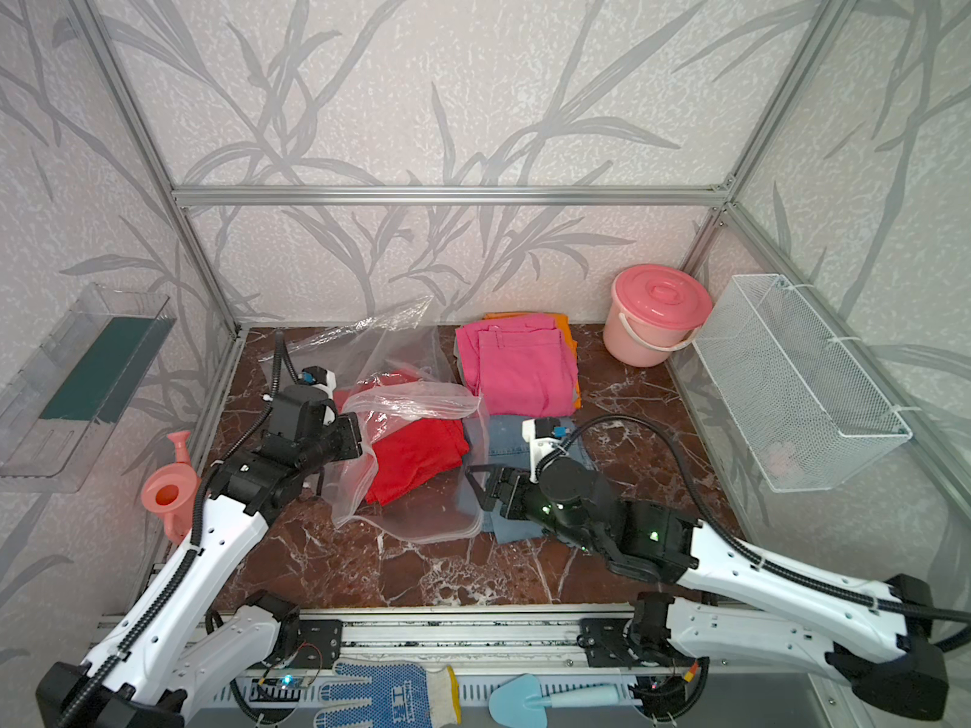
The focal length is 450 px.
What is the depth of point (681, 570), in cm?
46.6
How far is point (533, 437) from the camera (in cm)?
63.4
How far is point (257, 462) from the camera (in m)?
0.523
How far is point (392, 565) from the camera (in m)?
0.841
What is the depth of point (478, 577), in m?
0.822
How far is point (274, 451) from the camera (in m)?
0.555
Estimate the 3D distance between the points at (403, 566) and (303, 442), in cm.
40.8
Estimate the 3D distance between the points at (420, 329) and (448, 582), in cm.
63.7
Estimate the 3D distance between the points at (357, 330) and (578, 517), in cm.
80.7
